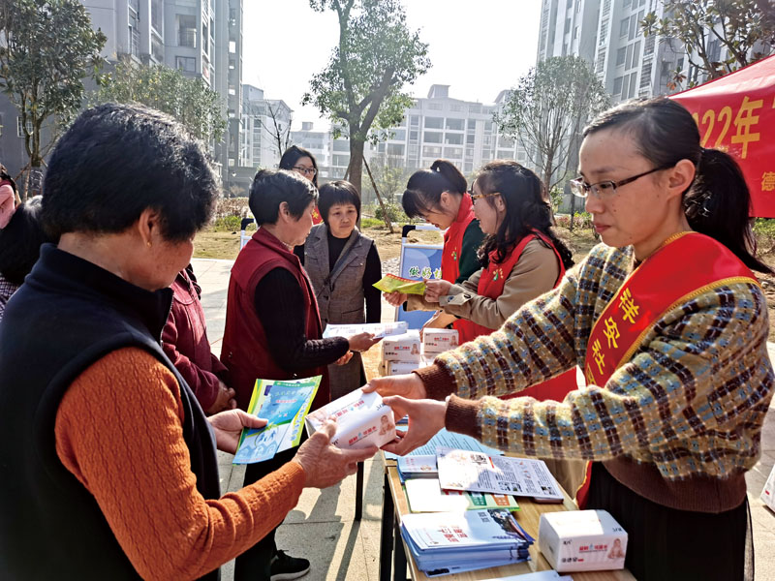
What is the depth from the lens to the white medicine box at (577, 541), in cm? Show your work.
Edges: (537, 541), (627, 541)
True span across the line of sight ≈ 21.0 cm
Span in the image = 627 - 537 = 90 px
Focal length ≈ 540 px
Distance from the camera = focal length * true span / span in the image = 540 * 21.0 / 90 = 126.0 cm
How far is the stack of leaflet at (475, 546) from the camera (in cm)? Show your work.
Edges: (407, 546), (530, 536)
True span across the line of sight ≈ 29.8 cm
Span in the image = sqrt((530 - 407)^2 + (546 - 536)^2) = 123 px
Distance from the camera = focal length * true span / span in the image = 540 * 29.8 / 123 = 130.8 cm
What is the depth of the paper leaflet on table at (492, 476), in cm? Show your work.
Edges: (437, 468), (557, 482)
True span across the line of sight ≈ 37.5 cm
Span in the image = sqrt((557 - 437)^2 + (482 - 468)^2) = 121 px
Distance from the camera = focal length * true span / span in the image = 540 * 37.5 / 121 = 167.4 cm
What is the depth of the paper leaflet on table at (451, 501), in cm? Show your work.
Edges: (406, 495), (512, 495)
True span across the line of sight ≈ 30.4 cm
Span in the image = 512 - 406 = 106 px
Distance from the camera = focal length * true span / span in the image = 540 * 30.4 / 106 = 154.9 cm
